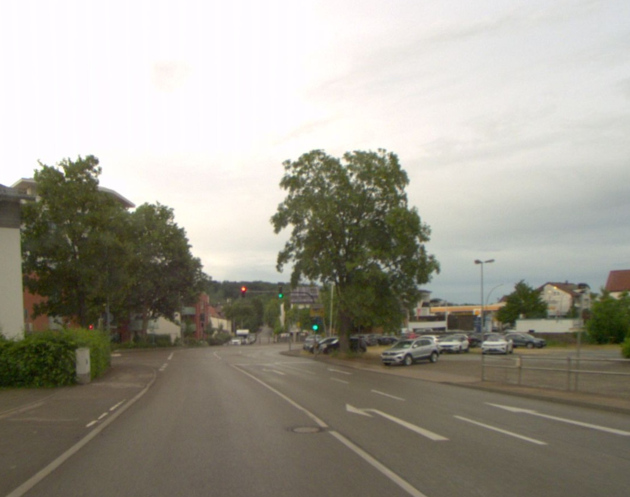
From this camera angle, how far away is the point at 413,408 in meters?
13.1

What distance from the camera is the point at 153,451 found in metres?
7.63

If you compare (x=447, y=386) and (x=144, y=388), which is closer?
(x=144, y=388)

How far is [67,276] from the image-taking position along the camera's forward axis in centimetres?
3004

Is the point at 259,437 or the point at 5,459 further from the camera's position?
the point at 259,437

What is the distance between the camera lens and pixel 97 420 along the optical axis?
1030 cm

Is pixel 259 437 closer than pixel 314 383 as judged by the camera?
Yes

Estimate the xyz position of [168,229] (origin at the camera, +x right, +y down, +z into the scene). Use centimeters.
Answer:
(-1603, -213, 5814)

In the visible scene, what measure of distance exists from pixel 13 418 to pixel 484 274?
1825 inches

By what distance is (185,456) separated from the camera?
7.32 metres

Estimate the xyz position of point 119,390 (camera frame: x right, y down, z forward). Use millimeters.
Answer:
(-6223, 4425, 16053)

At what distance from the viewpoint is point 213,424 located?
10.0 meters

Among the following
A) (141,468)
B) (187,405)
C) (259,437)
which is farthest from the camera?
(187,405)

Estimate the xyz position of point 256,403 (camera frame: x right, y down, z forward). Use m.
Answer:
(-1.58, 4.06, 13.87)

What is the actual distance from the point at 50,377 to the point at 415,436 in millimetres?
12690

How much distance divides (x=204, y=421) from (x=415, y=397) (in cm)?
718

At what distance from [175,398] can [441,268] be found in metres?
27.7

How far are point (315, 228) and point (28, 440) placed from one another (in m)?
31.7

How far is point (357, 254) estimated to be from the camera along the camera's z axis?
42.0 meters

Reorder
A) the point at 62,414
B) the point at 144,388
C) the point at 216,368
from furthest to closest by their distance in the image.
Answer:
the point at 216,368
the point at 144,388
the point at 62,414

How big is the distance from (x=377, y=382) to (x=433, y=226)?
2035cm

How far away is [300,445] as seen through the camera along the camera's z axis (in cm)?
828

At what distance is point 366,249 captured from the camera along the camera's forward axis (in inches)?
1528
